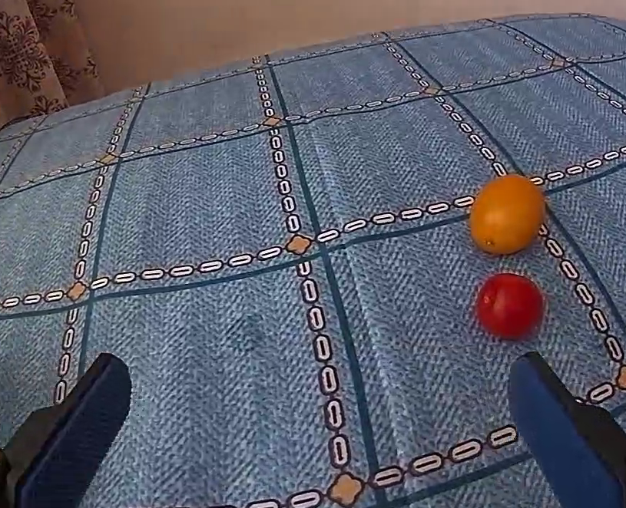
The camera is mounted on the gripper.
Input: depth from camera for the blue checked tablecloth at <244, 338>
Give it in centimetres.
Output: 21 centimetres
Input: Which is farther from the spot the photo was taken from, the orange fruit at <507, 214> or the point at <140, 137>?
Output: the point at <140, 137>
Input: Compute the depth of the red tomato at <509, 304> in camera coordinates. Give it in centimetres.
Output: 18 centimetres
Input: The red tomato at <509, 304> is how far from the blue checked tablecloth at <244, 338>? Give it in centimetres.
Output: 12 centimetres
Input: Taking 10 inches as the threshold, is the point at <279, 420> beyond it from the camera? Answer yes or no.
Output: no
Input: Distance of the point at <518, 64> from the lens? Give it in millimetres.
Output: 357 millimetres
